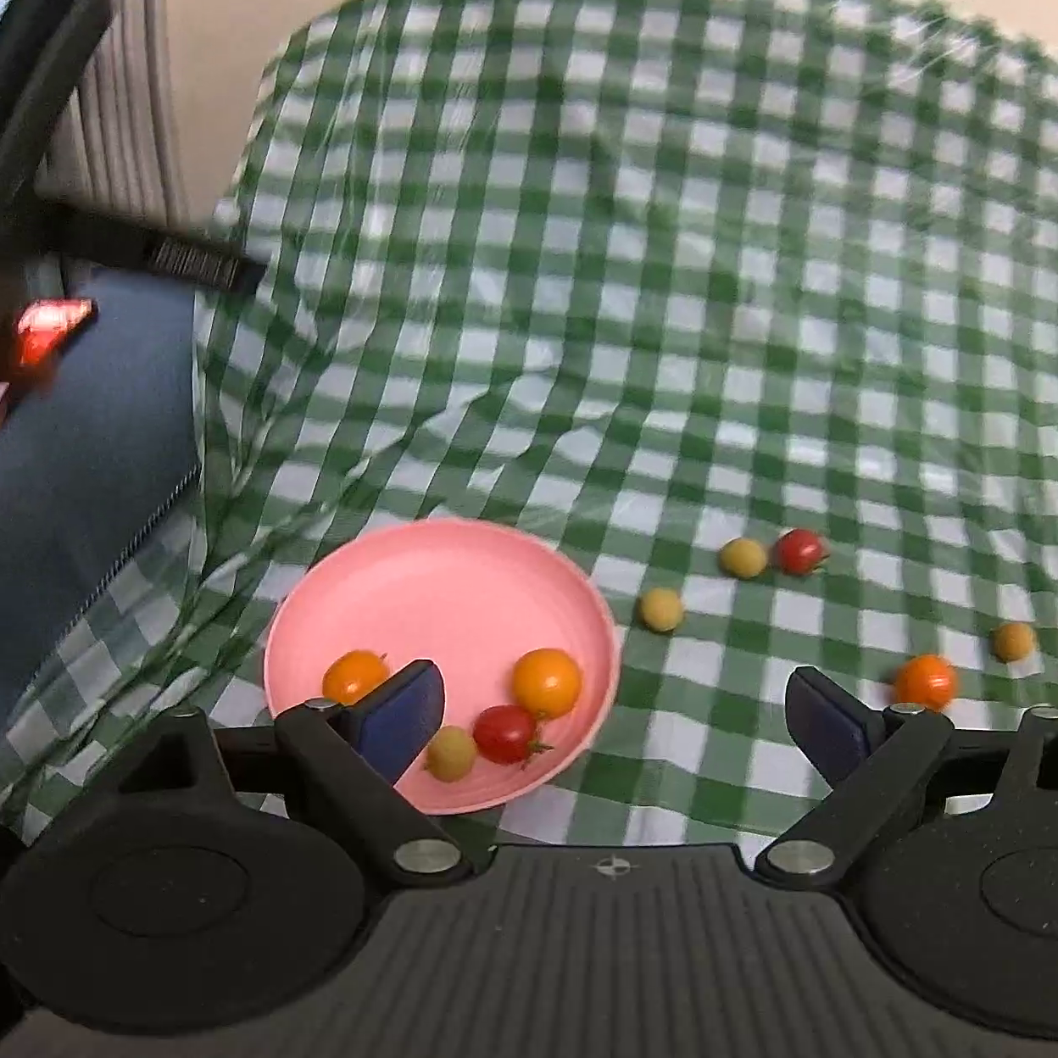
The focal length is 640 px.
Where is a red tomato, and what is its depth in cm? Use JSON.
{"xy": [506, 732], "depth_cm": 29.8}
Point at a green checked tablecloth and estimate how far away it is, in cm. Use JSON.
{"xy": [793, 296], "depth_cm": 53.5}
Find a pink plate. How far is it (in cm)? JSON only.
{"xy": [420, 567], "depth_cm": 38.9}
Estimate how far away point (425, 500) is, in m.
0.45
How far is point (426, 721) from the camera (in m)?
0.12
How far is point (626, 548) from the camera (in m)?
0.43
